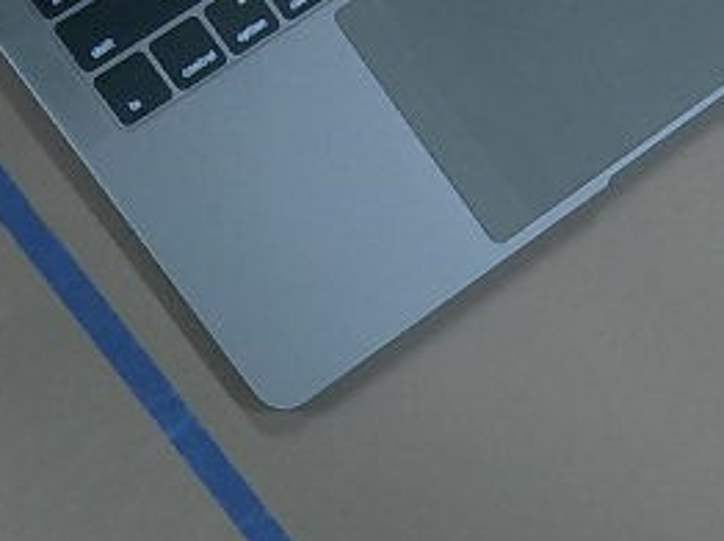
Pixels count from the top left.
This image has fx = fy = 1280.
The point at [385, 178] is how far from the camera?
Options: 824mm | 1760mm | 386mm | 3757mm
Answer: 386mm
Find the depth of the point at [609, 492].
Options: 179mm | 386mm
Answer: 386mm
The point at [584, 164] closer than 700mm to the lens?
Options: No | Yes
Answer: Yes
Determine the distance from the point at [584, 164] to the point at [418, 266].
Options: 62mm | 126mm
Answer: 62mm
What distance is the point at [26, 131] from the camera at?
Options: 710mm | 376mm
Answer: 376mm
How far do you reckon the point at [609, 492] is from the point at [385, 178]?
Options: 118mm | 220mm
Answer: 118mm
distance the point at [355, 169] and the point at [208, 351]
Options: 105mm | 69mm
Answer: 69mm
